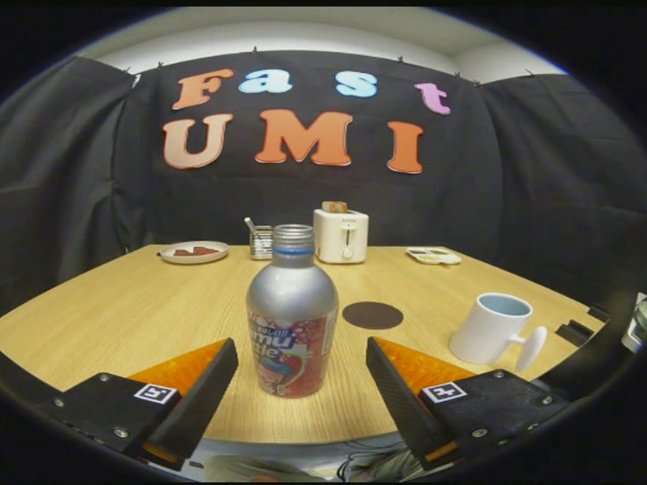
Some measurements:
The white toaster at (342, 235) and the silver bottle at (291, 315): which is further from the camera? white toaster
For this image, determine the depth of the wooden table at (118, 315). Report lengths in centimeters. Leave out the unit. 33
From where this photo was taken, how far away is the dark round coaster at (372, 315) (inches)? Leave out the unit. 14
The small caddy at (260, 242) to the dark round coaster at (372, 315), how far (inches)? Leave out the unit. 15
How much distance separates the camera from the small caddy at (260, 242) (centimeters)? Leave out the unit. 65
